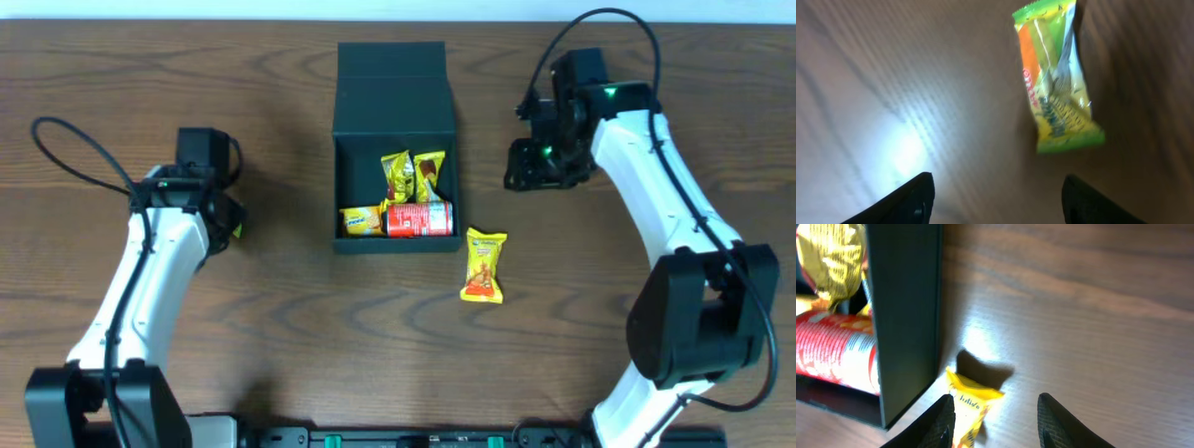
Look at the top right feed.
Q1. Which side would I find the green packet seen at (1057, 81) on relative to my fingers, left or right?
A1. Right

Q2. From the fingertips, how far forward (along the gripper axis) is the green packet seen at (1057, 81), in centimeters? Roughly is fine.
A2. 9cm

